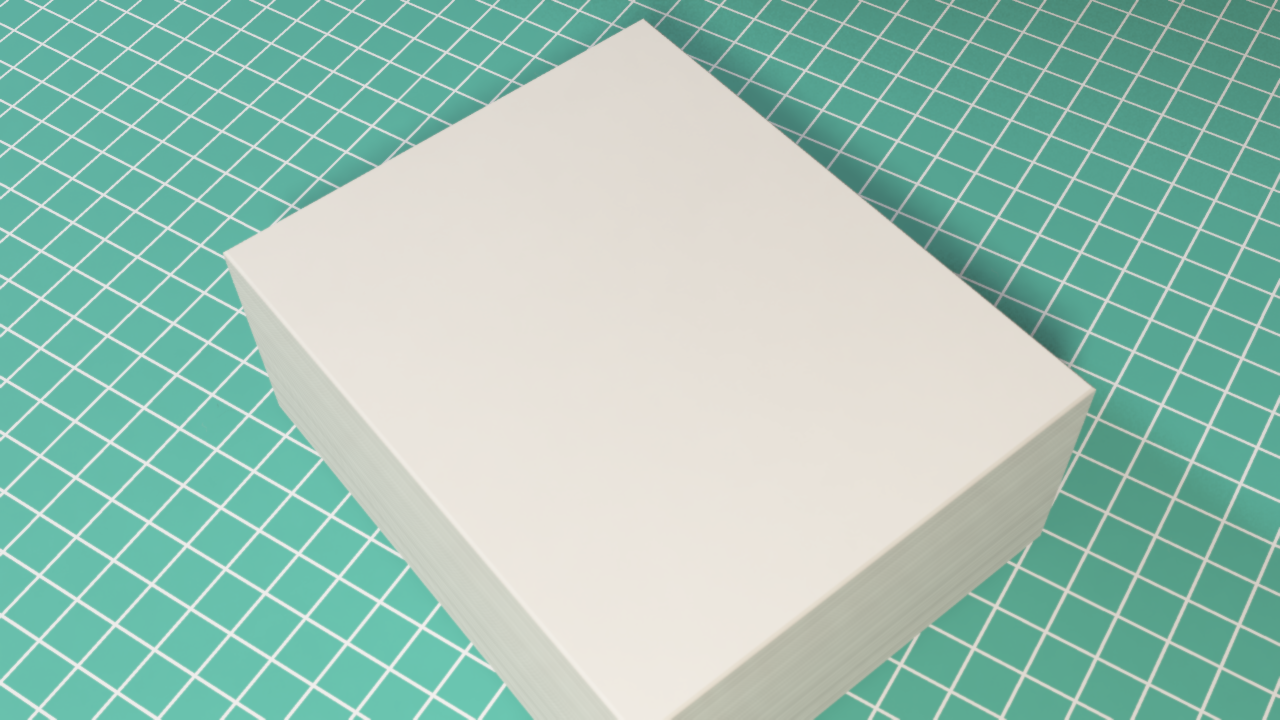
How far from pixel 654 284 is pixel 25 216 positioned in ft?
0.73

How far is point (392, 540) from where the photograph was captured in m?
0.40

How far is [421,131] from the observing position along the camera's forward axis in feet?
1.60

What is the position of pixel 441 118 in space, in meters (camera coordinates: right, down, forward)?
(-0.064, -0.078, 0.493)

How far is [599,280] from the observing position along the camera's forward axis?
0.36 metres

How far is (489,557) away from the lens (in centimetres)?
32.0

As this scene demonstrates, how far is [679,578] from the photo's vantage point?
0.32 m

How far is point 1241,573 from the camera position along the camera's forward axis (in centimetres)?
39.0

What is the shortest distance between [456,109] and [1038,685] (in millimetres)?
256

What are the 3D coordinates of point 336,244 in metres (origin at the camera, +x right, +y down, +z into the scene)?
(-0.074, -0.028, 0.372)

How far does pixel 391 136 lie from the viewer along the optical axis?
1.602 ft

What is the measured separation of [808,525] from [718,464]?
24mm

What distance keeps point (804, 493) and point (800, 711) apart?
60mm

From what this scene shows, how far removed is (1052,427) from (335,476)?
190mm

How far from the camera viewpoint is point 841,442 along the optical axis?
335 millimetres

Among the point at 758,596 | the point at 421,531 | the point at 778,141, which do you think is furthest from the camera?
the point at 778,141

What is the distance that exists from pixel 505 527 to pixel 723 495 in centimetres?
4.7

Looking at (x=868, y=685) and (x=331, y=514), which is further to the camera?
(x=331, y=514)

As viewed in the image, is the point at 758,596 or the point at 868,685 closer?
the point at 758,596

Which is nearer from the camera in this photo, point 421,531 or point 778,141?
point 421,531

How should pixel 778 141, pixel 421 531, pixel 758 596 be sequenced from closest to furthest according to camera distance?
1. pixel 758 596
2. pixel 421 531
3. pixel 778 141

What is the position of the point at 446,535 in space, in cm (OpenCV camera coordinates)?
(-4.3, 3.9, 33.7)

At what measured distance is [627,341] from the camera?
0.35 metres
